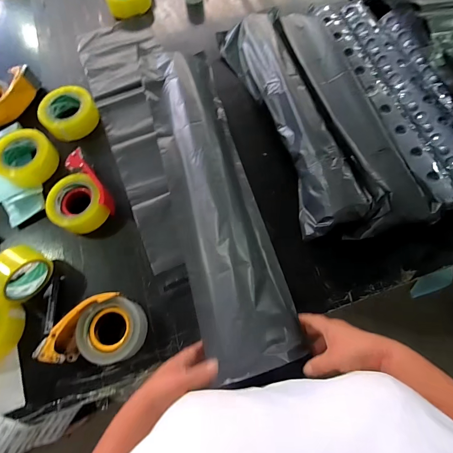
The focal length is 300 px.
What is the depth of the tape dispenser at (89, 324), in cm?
54.0
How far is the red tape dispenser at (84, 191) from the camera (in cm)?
65.3
